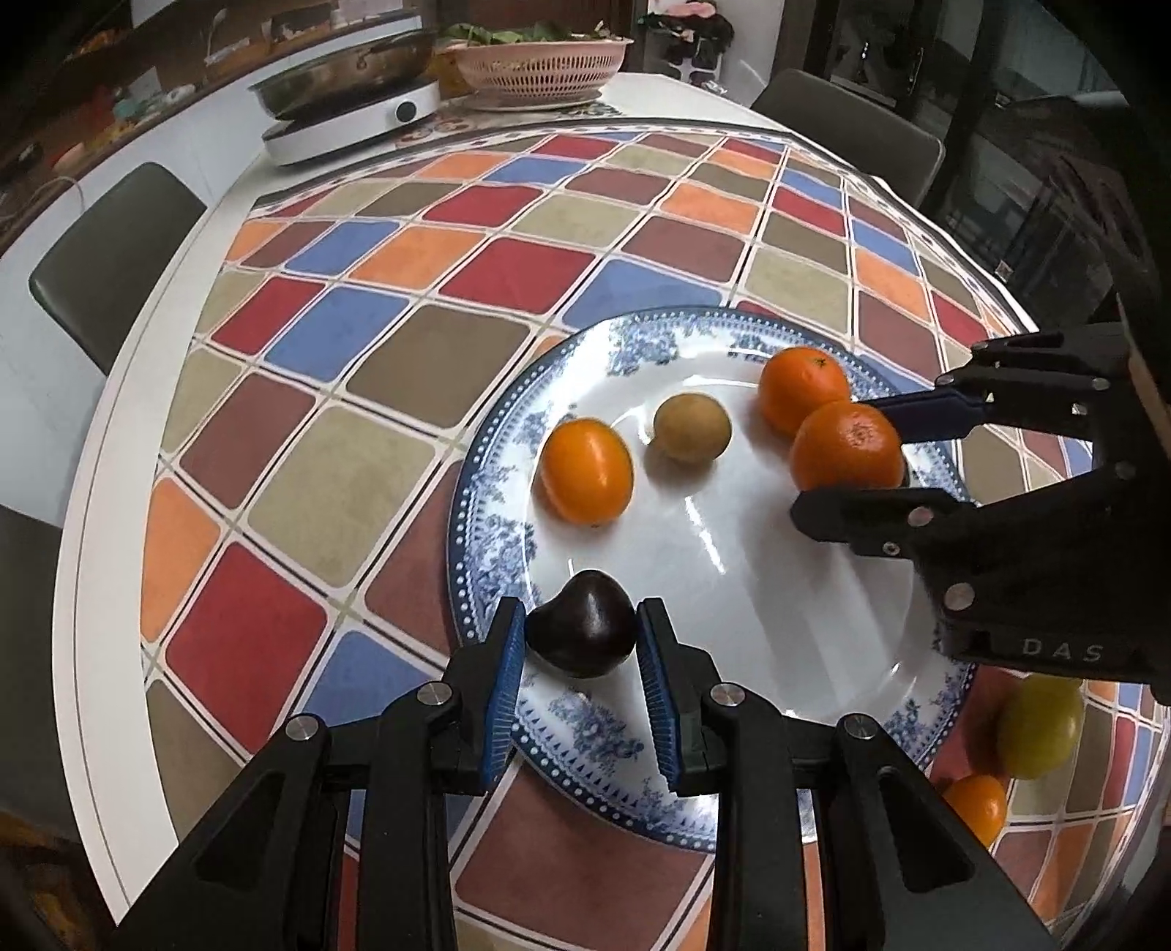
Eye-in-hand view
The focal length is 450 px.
### With a dark bar growing down from the image's top, would the yellow-green fruit at (693, 427) stay uncovered longer than the dark purple fruit at (583, 632)?
no

### If this picture were rotated 90 degrees counterclockwise, which of the yellow-green fruit at (693, 427) or the dark purple fruit at (583, 632) would be further left?
the yellow-green fruit

